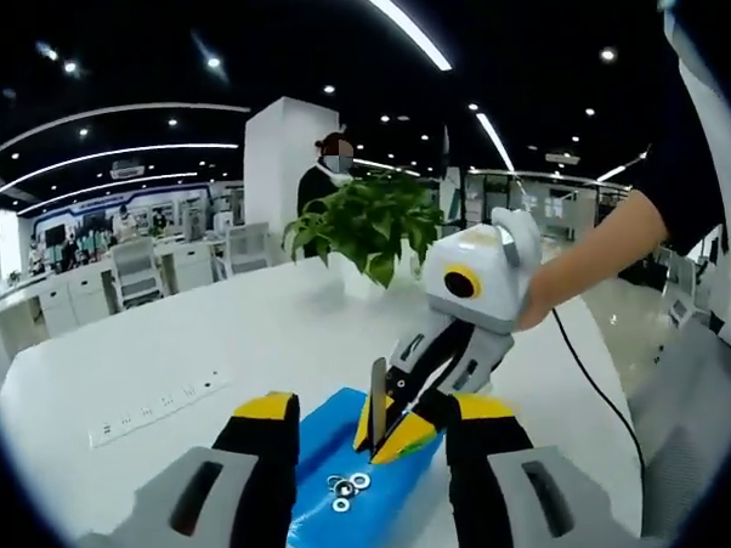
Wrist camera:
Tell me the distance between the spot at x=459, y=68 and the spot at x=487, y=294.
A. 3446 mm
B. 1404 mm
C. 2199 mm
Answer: A.
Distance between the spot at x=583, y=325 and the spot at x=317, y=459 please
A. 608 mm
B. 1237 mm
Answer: A.
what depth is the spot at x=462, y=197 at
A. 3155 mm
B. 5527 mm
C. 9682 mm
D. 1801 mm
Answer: D.
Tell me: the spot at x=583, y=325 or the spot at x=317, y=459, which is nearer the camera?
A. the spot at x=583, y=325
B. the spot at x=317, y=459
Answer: B.
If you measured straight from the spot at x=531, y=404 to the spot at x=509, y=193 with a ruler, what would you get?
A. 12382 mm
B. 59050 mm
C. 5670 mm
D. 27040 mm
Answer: C.
